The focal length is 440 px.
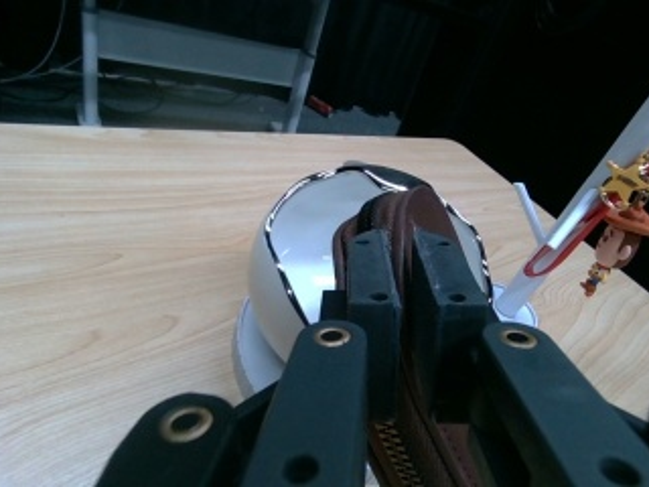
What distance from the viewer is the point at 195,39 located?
161.1 cm

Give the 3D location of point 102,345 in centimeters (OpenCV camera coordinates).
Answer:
(-12.2, 5.6, 25.0)

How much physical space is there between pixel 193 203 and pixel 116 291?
4.37 inches

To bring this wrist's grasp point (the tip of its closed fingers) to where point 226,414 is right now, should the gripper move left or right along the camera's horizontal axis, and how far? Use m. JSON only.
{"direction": "left", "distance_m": 0.031}

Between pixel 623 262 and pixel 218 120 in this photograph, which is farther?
pixel 218 120

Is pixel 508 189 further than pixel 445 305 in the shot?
Yes

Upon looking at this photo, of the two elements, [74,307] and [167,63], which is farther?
[167,63]

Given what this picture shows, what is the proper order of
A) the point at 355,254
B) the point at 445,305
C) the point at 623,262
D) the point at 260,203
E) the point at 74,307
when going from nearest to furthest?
the point at 445,305 < the point at 355,254 < the point at 74,307 < the point at 623,262 < the point at 260,203

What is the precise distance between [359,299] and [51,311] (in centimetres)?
24.0

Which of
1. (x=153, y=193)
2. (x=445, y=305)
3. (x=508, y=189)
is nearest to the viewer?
(x=445, y=305)

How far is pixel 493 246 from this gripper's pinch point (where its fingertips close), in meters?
0.392

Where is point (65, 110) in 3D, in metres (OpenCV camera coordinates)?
(-0.904, -0.467, 1.602)

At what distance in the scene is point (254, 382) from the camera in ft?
0.794

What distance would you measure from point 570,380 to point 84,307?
0.271 metres

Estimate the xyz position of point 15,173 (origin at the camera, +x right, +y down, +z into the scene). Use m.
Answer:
(-0.227, -0.052, 0.339)

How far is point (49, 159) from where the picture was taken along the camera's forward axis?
36.3 cm

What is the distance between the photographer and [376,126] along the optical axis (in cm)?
226.2

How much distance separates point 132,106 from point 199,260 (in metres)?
1.643

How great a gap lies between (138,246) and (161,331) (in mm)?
78

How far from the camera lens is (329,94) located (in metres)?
2.152

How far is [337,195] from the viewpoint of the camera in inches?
10.25

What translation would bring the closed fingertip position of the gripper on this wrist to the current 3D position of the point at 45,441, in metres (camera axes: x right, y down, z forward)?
(-0.143, 0.082, 0.094)

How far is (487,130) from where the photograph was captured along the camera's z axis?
130.1 centimetres

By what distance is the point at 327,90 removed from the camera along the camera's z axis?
2.124 m

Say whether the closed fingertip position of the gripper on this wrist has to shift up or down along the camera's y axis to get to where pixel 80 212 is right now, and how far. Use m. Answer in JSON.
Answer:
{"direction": "up", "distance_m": 0.030}

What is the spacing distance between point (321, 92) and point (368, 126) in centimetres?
29.7

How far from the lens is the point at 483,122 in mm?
1309
